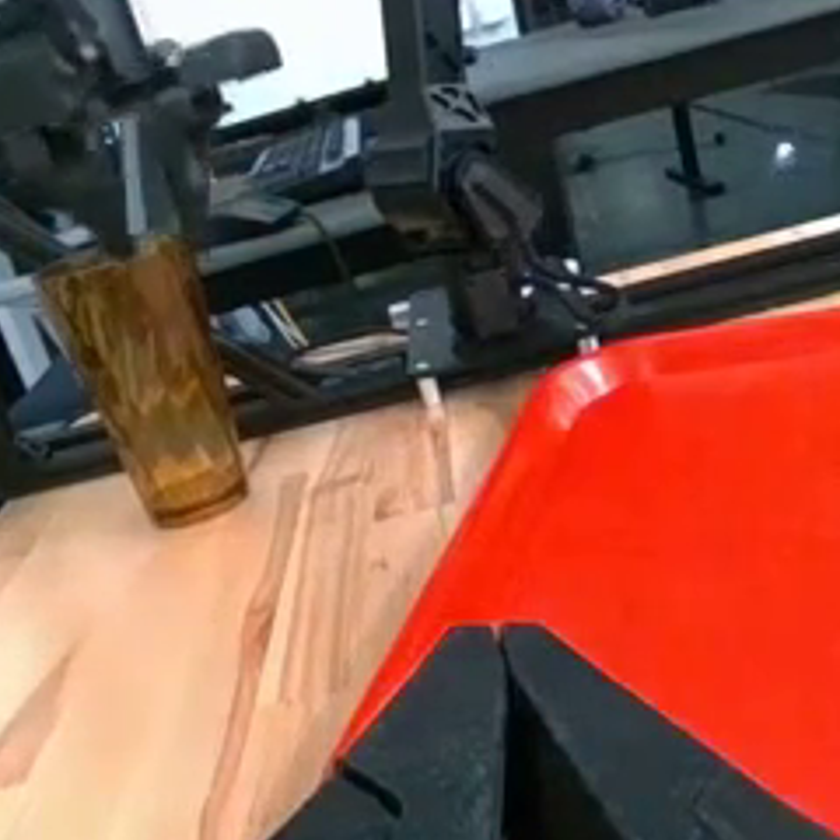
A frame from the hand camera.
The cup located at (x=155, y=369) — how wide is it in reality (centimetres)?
7.2 centimetres.

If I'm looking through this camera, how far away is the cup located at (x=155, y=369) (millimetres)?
645 millimetres.

